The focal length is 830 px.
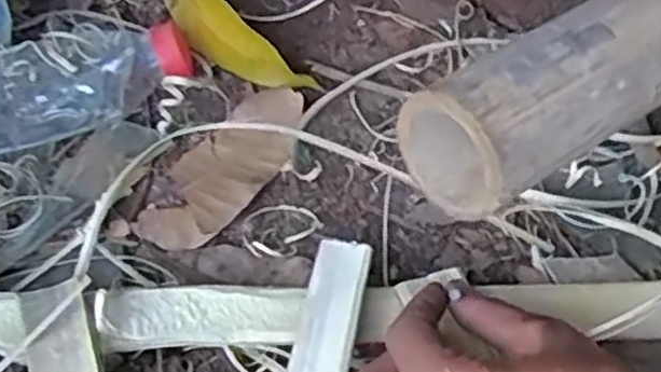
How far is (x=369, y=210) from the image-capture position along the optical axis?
0.408 meters

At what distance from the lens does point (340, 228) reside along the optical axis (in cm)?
40.4

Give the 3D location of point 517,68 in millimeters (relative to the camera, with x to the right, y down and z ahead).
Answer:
(57, -36, 252)

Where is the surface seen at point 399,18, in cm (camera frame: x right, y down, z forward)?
(3.9, -9.4, 46.9)

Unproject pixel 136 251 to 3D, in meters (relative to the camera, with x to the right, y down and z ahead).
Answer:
(-0.093, 0.032, 0.399)

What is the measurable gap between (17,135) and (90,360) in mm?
145

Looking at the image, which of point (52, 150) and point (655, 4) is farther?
point (52, 150)

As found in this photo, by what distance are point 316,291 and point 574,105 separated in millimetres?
148

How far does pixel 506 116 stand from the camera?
0.790 feet

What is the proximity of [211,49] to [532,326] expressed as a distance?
247 mm

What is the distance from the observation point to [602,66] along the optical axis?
0.259 meters

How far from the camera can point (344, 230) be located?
40.4cm

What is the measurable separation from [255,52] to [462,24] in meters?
0.115

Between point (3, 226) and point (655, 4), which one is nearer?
point (655, 4)

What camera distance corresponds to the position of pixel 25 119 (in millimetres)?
438

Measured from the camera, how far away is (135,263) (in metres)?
0.396

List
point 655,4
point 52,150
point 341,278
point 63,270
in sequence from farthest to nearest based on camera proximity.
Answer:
1. point 52,150
2. point 63,270
3. point 341,278
4. point 655,4

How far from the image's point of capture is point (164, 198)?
1.372 feet

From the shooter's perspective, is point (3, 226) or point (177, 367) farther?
point (3, 226)

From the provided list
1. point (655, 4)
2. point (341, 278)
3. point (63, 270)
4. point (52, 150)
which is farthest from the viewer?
point (52, 150)

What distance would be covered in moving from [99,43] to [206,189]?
12.2 cm

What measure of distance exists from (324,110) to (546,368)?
0.205 m

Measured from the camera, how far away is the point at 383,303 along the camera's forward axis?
0.370 metres
